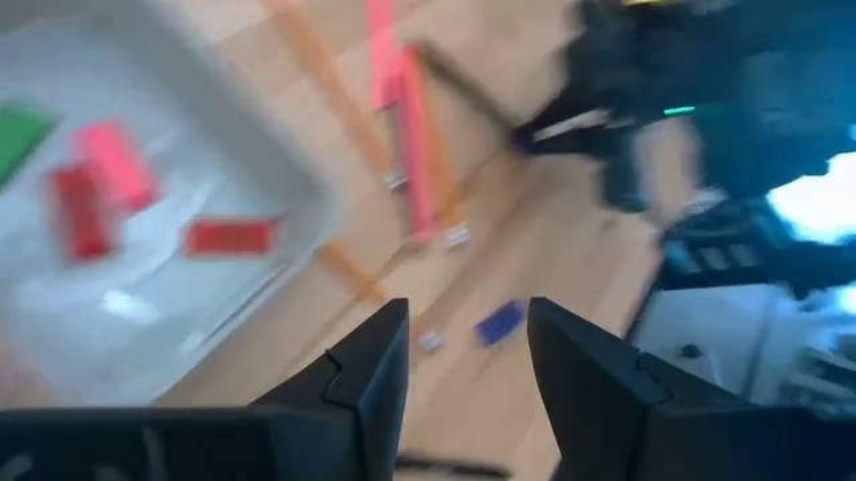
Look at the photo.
Drawing a vertical line through the green eraser at pixel x=28, y=122, how many of the blue eraser at pixel x=498, y=326 and the green eraser at pixel x=28, y=122 lie strictly to its right in the picture: one or none? One
Gust hitting the green eraser at pixel x=28, y=122 on its centre-facing side: would it move right or left in the photo? Left
In the camera's view, which way would the blue eraser at pixel x=498, y=326 need to slide to line up with the small red rectangular eraser at pixel x=84, y=227: left or right? Left
Consider two claims. First: the blue eraser at pixel x=498, y=326 is farther from the lens than the green eraser at pixel x=28, y=122. Second: the green eraser at pixel x=28, y=122 is farther from the lens than the blue eraser at pixel x=498, y=326. Which one is correct, the first claim or the second claim? The first claim
